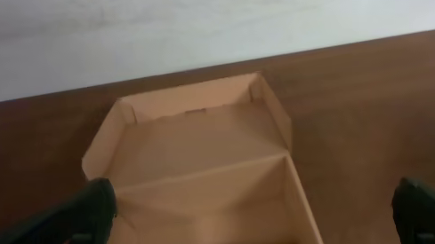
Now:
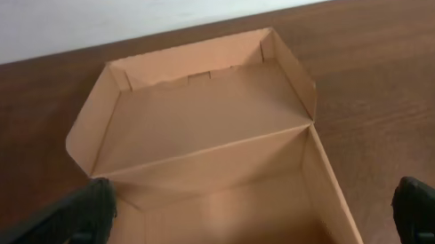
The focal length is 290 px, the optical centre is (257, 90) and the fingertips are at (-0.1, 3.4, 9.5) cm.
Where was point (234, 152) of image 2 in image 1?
[222, 176]
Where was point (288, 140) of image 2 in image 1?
[269, 168]
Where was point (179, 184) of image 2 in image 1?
[173, 205]
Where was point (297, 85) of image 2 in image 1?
[278, 122]
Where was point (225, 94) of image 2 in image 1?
[217, 128]
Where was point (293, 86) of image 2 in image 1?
[275, 122]
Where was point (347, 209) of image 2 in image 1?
[316, 229]
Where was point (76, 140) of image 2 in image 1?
[89, 162]
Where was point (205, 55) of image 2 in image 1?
[201, 94]
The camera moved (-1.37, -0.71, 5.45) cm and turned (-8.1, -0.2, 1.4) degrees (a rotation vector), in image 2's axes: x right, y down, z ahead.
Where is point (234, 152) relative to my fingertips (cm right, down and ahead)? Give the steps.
In image 1: (222, 176)
Lens distortion: small
Corrected for the turn = (222, 176) rotated by (8.1, 0.2, -1.4) degrees = (226, 134)
Shift in y = 134 − 152 = -18 px
Pixels from centre = 134 − 90 = 44 px
Depth = (focal length × move down − pixels from centre × move ahead) / shift = (290 × (-0.71) − 44 × 5.45) / (-18) = (-205.9 − 239.8) / (-18) = -445.7 / (-18) = 24.8 cm
Right of the camera = (x − centre x) × depth / focal length = (234 − 257) × 24.8 / 290 = -2.0 cm
Down from the camera = (y − centre y) × depth / focal length = (152 − 90) × 24.8 / 290 = 5.3 cm
Offset = (right, down, depth) − fingertips = (-2.0, 5.3, 24.8) − (-0.1, 3.4, 9.5) = (-1.9, 1.9, 15.3) cm
Would closing now pinch that exact spot? no
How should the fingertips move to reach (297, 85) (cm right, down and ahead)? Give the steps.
In image 1: (278, 122)
Lens distortion: small
Corrected for the turn = (278, 122) rotated by (8.1, 0.2, -1.4) degrees = (279, 80)
Shift in x = 279 − 297 = -18 px
Pixels from centre = 279 − 257 = 22 px
Depth = (focal length × move right − pixels from centre × move ahead) / shift = (290 × (-1.37) − 22 × 5.45) / (-18) = (-397.3 − 119.9) / (-18) = -517.2 / (-18) = 28.7 cm
Right of the camera = (x − centre x) × depth / focal length = (297 − 257) × 28.7 / 290 = 4.0 cm
Down from the camera = (y − centre y) × depth / focal length = (85 − 90) × 28.7 / 290 = -0.5 cm
Offset = (right, down, depth) − fingertips = (4.0, -0.5, 28.7) − (-0.1, 3.4, 9.5) = (4.1, -3.9, 19.2) cm
Would closing now pinch that exact spot? no
